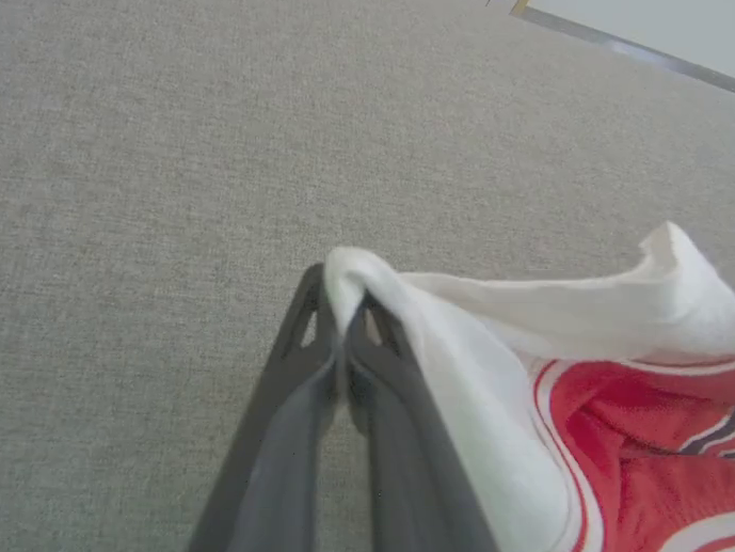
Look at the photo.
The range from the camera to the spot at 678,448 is 21.8 cm.
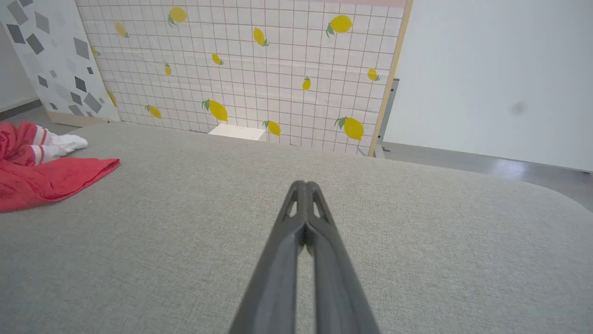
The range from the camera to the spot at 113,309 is 19.6 cm.
